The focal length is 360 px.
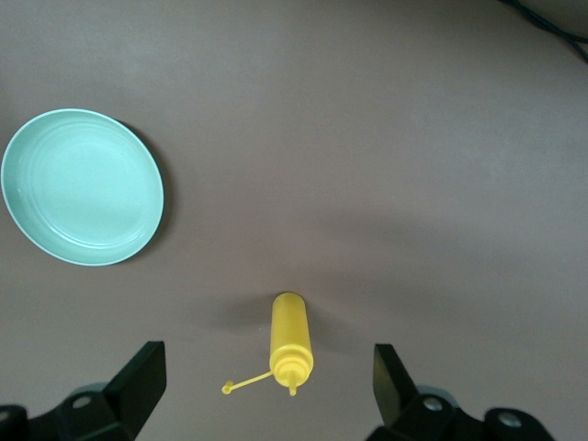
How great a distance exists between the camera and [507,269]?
1.677 feet

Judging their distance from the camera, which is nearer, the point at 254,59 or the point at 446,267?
the point at 254,59

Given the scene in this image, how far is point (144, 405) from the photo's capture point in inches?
5.11

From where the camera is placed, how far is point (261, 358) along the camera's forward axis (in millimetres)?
535

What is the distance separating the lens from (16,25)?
419mm

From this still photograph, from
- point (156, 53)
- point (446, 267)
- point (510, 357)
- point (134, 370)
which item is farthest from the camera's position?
point (510, 357)

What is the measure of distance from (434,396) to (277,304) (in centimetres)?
38.8

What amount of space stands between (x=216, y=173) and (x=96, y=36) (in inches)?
8.43

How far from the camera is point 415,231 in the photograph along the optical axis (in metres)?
0.493

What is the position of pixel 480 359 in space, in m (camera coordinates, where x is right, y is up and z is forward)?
(0.286, -0.213, 0.546)

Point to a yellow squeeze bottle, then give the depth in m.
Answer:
(291,342), 0.389 m

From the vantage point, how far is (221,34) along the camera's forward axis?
0.426 meters

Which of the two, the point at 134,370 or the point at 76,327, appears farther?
the point at 76,327

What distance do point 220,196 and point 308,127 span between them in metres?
0.146

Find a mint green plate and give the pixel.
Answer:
(84, 187)

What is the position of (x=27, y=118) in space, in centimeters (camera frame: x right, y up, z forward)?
(-34.0, 13.1, 44.4)

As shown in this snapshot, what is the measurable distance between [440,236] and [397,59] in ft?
0.794

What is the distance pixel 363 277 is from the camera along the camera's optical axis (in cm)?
50.7

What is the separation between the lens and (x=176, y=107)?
0.445 metres
